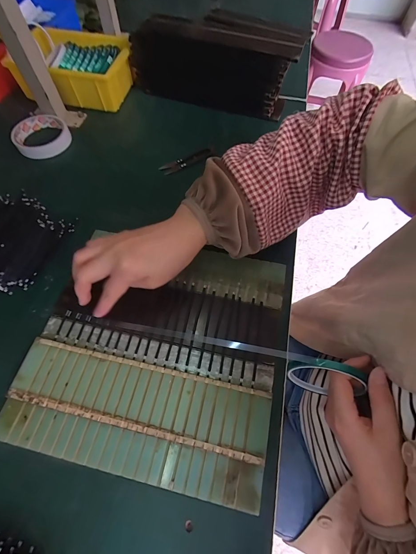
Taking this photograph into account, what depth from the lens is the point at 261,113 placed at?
0.484 m

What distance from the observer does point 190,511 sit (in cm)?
22.7

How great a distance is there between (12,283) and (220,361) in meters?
0.281

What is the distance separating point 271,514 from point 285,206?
0.998ft

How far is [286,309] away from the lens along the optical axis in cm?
31.4

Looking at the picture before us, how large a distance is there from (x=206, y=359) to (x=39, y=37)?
0.659 meters

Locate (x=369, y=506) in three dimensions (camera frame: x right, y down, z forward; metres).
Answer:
(0.151, 0.214, 0.233)

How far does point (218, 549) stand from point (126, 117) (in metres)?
0.628

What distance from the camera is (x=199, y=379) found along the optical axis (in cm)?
27.1

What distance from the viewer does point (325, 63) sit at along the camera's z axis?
44.61 inches

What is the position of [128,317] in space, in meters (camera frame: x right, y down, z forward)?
(-0.095, 0.049, 0.306)

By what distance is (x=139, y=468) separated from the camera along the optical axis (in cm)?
24.0

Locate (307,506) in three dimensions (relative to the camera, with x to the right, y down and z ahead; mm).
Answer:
(133, 309, 336)

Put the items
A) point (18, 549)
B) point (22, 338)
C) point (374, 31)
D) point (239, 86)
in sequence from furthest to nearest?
1. point (374, 31)
2. point (239, 86)
3. point (22, 338)
4. point (18, 549)

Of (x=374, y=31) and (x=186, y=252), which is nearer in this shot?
(x=186, y=252)

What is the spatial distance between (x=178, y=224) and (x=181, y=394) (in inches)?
6.97

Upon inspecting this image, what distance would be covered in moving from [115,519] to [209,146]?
1.636ft

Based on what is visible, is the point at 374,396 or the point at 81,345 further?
the point at 81,345

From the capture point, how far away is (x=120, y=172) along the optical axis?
44.3 centimetres

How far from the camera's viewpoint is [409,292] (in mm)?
220

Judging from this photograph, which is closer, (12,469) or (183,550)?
(183,550)

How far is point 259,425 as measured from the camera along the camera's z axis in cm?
25.1

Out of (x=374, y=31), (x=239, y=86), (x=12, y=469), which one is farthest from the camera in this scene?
(x=374, y=31)
